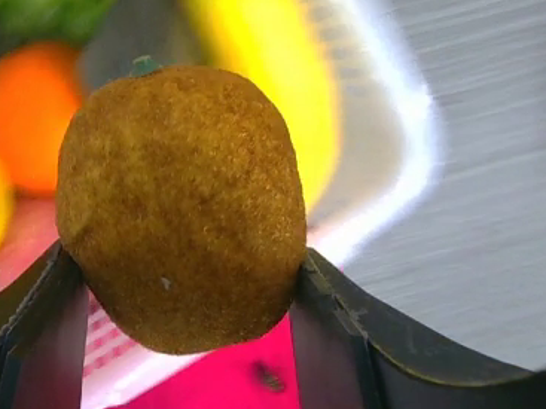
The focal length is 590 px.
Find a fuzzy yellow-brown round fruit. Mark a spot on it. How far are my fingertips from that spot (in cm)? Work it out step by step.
Where the fingertips would meet: at (189, 253), depth ≈ 14.9 cm
Fuzzy yellow-brown round fruit: at (182, 214), depth ≈ 11.6 cm
Ahead = object depth - fingertip depth = 11.6 - 14.9 = -3.3 cm
Right of the fingertips ≈ -0.1 cm
Down from the fingertips ≈ -1.2 cm
Straight-line distance = √(ahead² + right² + down²) = √((-3.3)² + (-0.1)² + (-1.2)²) = 3.5 cm
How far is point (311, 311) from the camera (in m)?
0.12
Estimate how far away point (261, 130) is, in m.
0.12
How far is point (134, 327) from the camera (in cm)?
12.9
